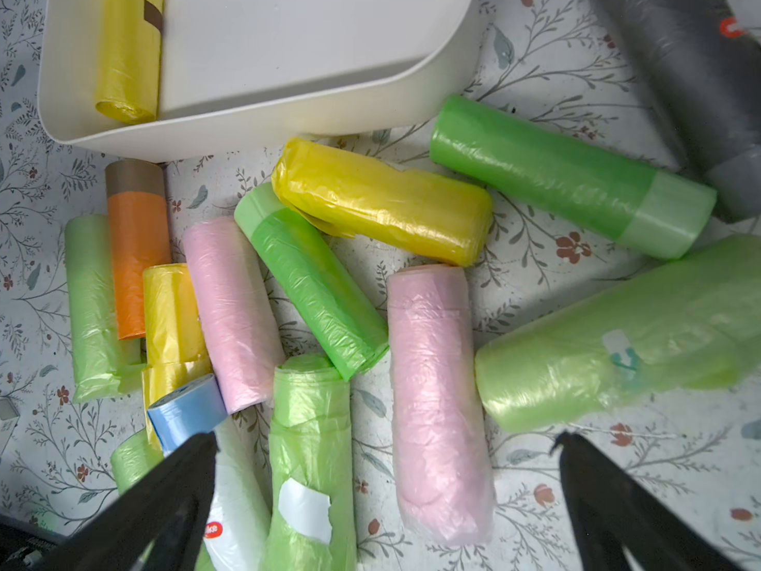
### Which direction, right or left, would the grey roll at (x=714, y=87) travel in this view if relocated farther from the gripper on the same side?
Right

### A gripper sweeps horizontally across the image from the right edge to the left edge. Which does it pass first, the pink roll at (x=438, y=397) or the grey roll at (x=714, y=87)?
The grey roll

### Would the grey roll at (x=714, y=87) have a bigger row number than the pink roll at (x=438, y=397) in an image array where row 0 is the top?
No

